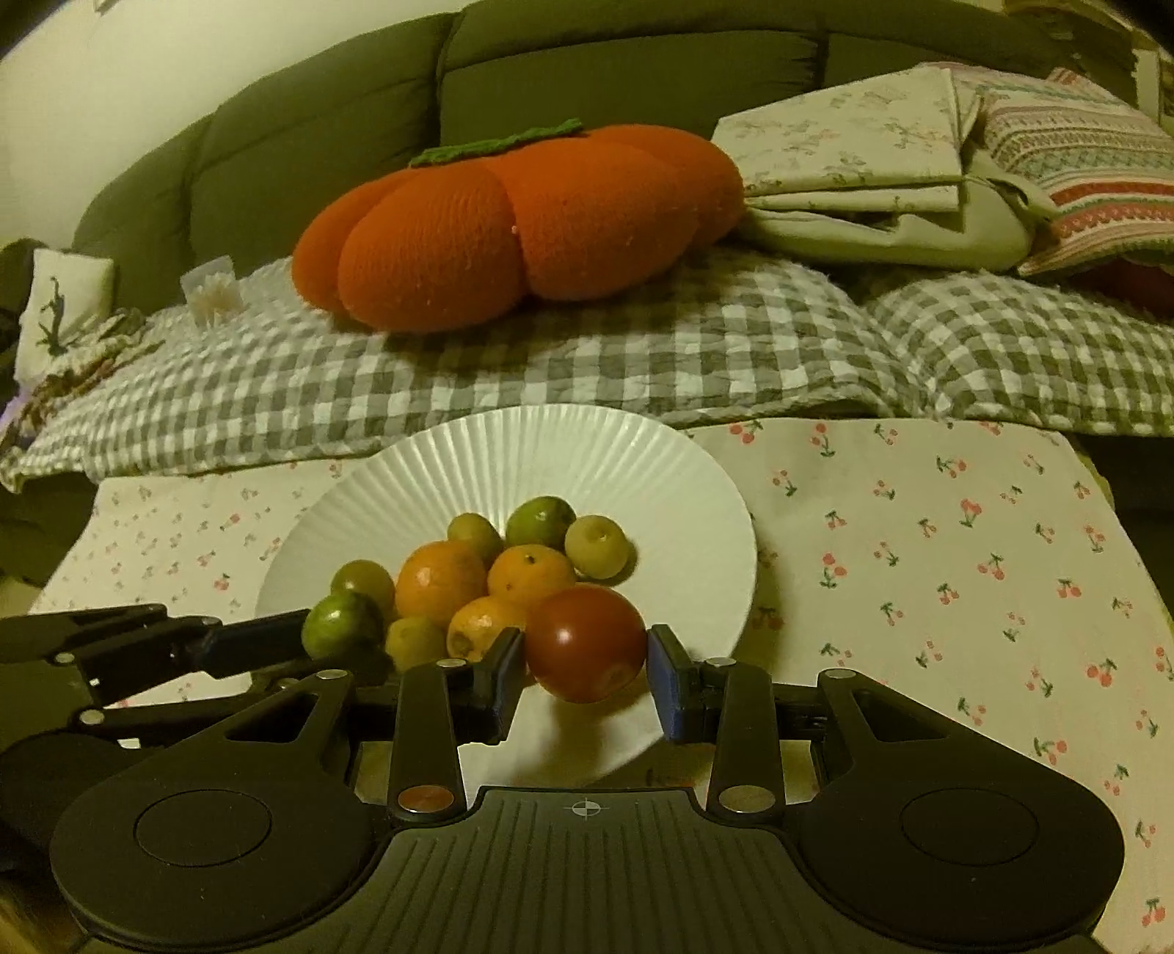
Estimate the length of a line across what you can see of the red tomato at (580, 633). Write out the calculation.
Real span ~ 3.0 cm
Opposite edges: (559, 592), (611, 694)
Apparent span = sqrt((611 - 559)**2 + (694 - 592)**2) = 114 px
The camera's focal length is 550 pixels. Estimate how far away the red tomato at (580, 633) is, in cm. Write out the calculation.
Distance from the camera = focal length * real span / apparent span = 550 * 3.0 / 114 = 14.5 cm
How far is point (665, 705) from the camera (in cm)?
10.2
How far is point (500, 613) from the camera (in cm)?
18.7
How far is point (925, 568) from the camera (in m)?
0.213
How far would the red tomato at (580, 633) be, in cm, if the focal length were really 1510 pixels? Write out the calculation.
Distance from the camera = focal length * real span / apparent span = 1510 * 3.0 / 114 = 39.7 cm
